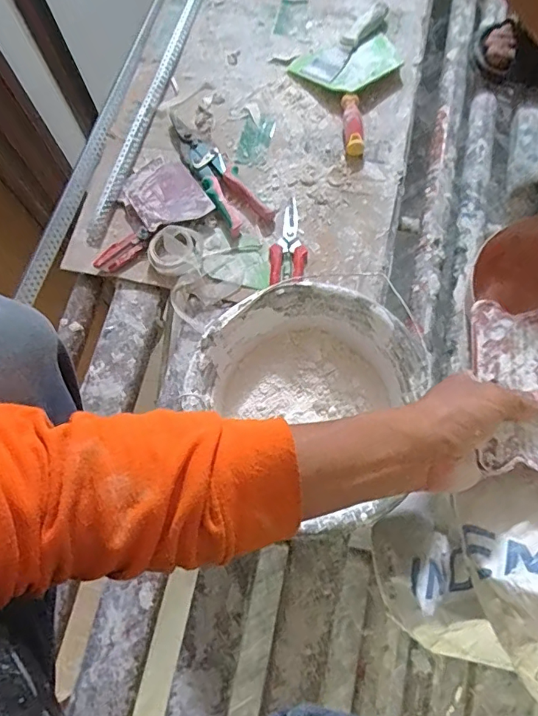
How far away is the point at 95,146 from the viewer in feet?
2.542

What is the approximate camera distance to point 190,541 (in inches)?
11.40

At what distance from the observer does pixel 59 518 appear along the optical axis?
0.873ft

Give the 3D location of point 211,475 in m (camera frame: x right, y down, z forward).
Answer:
(-0.034, 0.069, 0.288)

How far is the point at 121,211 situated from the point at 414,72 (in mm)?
523

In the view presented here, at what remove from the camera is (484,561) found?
1.157 ft

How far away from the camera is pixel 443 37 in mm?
819

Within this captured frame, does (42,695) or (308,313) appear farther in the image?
(308,313)

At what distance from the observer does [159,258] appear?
2.258 ft

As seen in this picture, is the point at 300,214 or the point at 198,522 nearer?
the point at 198,522

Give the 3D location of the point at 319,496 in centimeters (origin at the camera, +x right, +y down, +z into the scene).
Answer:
(3.3, 9.1, 32.1)

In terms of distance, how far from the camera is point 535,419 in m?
0.373

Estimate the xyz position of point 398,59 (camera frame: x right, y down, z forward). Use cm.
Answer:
(20.5, -47.1, 77.0)

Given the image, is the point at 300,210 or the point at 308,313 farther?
the point at 300,210

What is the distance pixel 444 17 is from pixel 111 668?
3.544 ft

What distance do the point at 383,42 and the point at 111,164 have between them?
482 millimetres

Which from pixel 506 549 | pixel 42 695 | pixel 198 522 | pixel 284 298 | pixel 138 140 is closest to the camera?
pixel 42 695

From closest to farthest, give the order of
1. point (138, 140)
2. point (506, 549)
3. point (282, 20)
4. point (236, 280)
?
point (506, 549) → point (236, 280) → point (138, 140) → point (282, 20)

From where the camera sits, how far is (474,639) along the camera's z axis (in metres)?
0.491

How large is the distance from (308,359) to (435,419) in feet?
0.754

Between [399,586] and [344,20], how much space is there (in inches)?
33.84

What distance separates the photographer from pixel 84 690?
542 mm

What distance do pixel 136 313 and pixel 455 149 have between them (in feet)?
1.811
